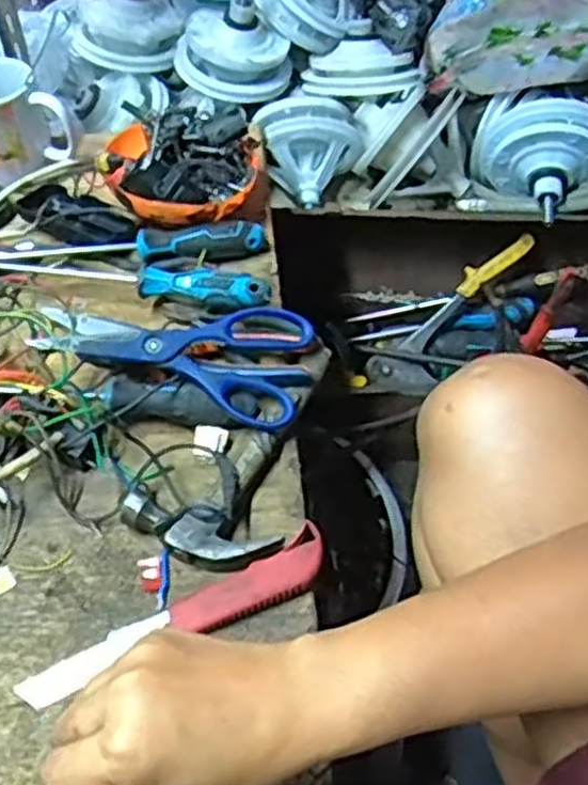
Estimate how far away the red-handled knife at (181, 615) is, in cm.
52.5
